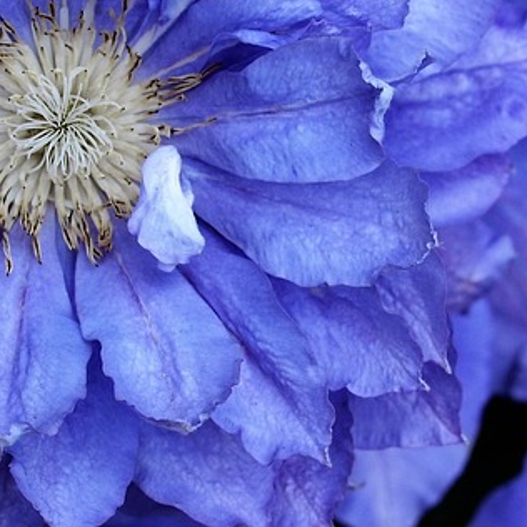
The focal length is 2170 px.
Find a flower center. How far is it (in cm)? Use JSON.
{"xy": [59, 130], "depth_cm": 30.9}
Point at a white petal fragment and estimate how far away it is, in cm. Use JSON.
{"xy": [165, 210], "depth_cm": 27.3}
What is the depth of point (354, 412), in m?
0.318
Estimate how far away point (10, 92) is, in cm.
31.1
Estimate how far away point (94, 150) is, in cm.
30.7
